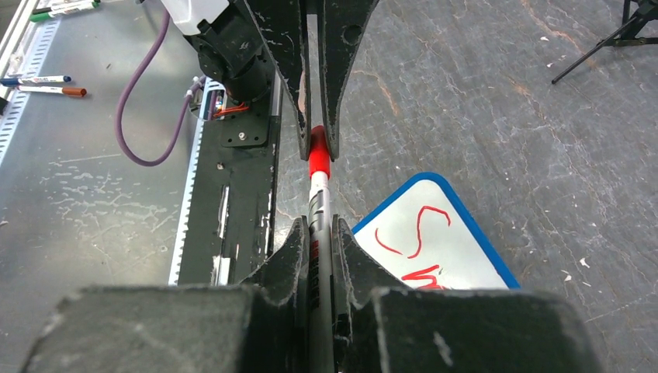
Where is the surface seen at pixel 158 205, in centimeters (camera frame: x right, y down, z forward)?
(-23.5, 2.5, 46.6)

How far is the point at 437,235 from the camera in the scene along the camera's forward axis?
253mm

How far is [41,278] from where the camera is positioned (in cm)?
45.2

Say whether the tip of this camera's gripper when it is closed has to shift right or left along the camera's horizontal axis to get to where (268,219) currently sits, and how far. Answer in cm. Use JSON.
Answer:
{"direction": "left", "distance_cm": 7.4}

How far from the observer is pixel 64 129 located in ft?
1.801

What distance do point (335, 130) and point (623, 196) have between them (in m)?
0.391

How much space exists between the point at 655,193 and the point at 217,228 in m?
0.518

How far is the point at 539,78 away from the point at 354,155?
10.69 inches

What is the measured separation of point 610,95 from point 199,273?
569 mm

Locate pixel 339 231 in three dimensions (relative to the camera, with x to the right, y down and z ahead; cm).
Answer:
(0.4, 1.5, 12.0)

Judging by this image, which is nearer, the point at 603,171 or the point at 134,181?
the point at 603,171

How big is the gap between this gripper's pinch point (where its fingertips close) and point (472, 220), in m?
0.134

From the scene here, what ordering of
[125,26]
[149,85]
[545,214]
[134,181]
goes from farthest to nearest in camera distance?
[125,26] > [149,85] > [134,181] > [545,214]

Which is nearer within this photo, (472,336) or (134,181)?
(472,336)

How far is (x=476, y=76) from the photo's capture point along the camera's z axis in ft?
1.529

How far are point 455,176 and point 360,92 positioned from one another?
18.2cm

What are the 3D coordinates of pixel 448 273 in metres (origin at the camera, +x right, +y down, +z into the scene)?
(0.089, 0.063, 0.246)

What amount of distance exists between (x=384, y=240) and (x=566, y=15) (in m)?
0.461

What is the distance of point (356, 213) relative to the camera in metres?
0.420

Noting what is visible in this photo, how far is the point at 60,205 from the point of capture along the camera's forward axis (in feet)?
1.616

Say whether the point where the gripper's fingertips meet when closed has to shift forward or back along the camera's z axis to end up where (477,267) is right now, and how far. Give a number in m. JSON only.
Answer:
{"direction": "forward", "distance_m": 0.082}

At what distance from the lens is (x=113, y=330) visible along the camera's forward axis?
32mm

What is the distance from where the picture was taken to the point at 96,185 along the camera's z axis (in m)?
0.495

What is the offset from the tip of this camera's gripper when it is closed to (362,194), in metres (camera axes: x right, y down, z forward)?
(0.047, -0.008, 0.278)

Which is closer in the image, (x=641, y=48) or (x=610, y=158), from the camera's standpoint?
(x=610, y=158)

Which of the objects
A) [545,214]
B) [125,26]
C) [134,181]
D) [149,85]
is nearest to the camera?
[545,214]

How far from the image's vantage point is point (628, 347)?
32.5 centimetres
